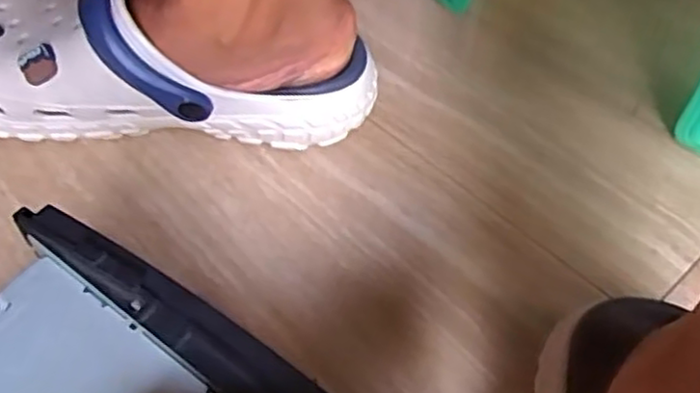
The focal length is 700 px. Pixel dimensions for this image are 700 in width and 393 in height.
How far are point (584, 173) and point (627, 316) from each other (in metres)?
0.146

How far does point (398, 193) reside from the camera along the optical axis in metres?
0.431

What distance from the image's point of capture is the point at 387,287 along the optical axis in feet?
1.272

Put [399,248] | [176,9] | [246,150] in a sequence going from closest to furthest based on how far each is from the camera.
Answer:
[176,9]
[399,248]
[246,150]

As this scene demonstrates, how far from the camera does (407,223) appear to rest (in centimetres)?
41.5

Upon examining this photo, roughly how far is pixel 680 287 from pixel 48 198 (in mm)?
375

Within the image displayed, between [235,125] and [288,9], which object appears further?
[235,125]

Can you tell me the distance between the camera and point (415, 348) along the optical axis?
37.0 centimetres

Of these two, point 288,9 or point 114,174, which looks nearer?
point 288,9

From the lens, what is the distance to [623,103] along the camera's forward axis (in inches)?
19.80

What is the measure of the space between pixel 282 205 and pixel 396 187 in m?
0.071

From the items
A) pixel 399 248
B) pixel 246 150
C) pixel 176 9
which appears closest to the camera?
pixel 176 9

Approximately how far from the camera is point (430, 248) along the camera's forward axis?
16.06 inches

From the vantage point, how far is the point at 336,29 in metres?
0.413

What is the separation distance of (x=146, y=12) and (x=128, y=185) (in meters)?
0.108

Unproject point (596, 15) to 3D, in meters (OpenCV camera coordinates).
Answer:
(0.185, -0.138, 0.554)

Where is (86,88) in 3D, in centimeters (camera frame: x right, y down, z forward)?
(-15.4, -6.3, 39.2)

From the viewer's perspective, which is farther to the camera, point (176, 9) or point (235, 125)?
point (235, 125)

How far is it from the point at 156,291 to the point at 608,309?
8.50 inches

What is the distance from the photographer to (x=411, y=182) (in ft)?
1.440

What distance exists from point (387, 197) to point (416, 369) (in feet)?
0.363

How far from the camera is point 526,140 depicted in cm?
46.8

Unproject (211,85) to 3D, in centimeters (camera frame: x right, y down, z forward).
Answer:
(-8.1, -6.4, 39.6)
